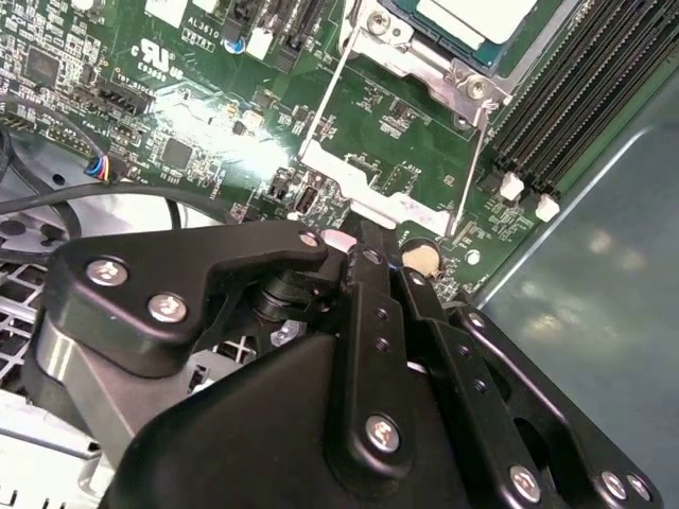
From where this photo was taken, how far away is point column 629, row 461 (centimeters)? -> It's roughly 9.2 cm from the lens.
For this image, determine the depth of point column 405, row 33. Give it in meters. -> Approximately 0.158 m.
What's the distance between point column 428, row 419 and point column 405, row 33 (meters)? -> ~0.138 m
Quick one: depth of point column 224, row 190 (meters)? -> 0.195 m from the camera.
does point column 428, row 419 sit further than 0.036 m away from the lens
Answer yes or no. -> yes
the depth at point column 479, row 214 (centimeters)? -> Depth: 20.3 cm.
